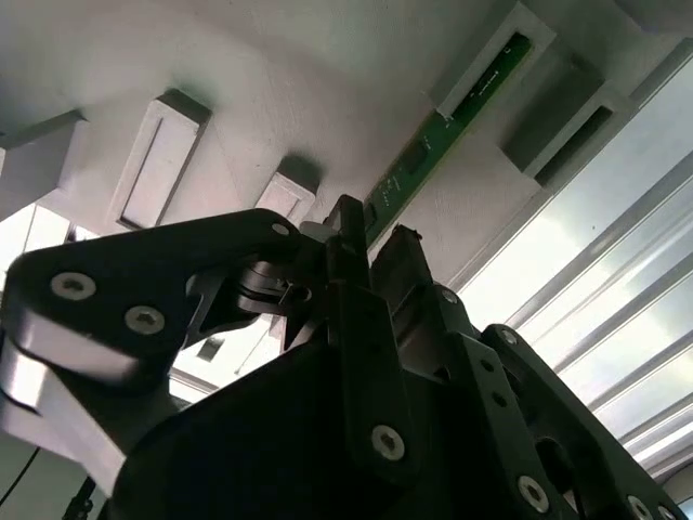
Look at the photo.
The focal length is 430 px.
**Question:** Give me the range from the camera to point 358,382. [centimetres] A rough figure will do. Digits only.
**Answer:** 7

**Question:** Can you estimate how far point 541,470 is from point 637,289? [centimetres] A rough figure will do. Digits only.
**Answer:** 17

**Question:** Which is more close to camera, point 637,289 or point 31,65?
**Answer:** point 31,65

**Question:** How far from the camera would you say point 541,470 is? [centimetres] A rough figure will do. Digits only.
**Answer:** 7

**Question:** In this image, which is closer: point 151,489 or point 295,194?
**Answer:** point 151,489

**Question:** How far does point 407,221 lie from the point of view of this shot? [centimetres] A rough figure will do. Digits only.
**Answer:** 18

